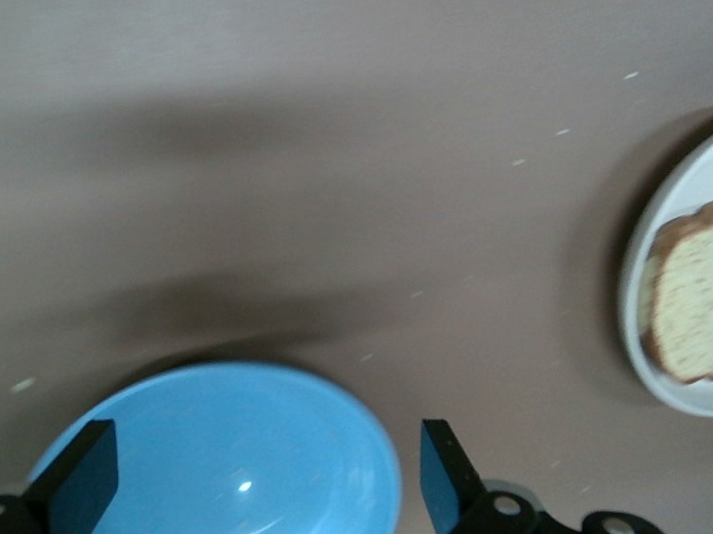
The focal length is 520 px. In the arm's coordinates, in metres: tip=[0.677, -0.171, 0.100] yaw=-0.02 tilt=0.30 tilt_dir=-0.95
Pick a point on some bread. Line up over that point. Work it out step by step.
Bread: at (680, 310)
Where the gripper would land: (244, 289)
Error right in the picture ≈ 0.252 m
Error up in the picture ≈ -0.029 m
Picture right, in the arm's axes = (cos(yaw), sin(yaw)) = (cos(-0.02), sin(-0.02)) = (1.000, -0.020)
Picture up, in the arm's axes = (-sin(yaw), cos(yaw)) = (0.020, 1.000)
Move = error right · picture right + error up · picture up = 0.252 · (1.000, -0.020) + (-0.029) · (0.020, 1.000) = (0.251, -0.034) m
Goal = tip + move = (0.677, -0.171) + (0.251, -0.034) = (0.928, -0.205) m
Distance to move = √(0.251² + (-0.034)²) = 0.253 m
Already lined up (within 0.02 m)? 0.253 ≥ 0.02, so no
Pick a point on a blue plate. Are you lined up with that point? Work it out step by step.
Blue plate: at (243, 454)
Where the gripper would land: (244, 289)
Error right in the picture ≈ -0.006 m
Error up in the picture ≈ -0.096 m
Picture right, in the arm's axes = (cos(yaw), sin(yaw)) = (cos(-0.02), sin(-0.02)) = (1.000, -0.020)
Picture up, in the arm's axes = (-sin(yaw), cos(yaw)) = (0.020, 1.000)
Move = error right · picture right + error up · picture up = -0.006 · (1.000, -0.020) + (-0.096) · (0.020, 1.000) = (-0.008, -0.096) m
Goal = tip + move = (0.677, -0.171) + (-0.008, -0.096) = (0.669, -0.267) m
Distance to move = √((-0.008)² + (-0.096)²) = 0.096 m
Lined up (within 0.02 m)? 0.096 ≥ 0.02, so no
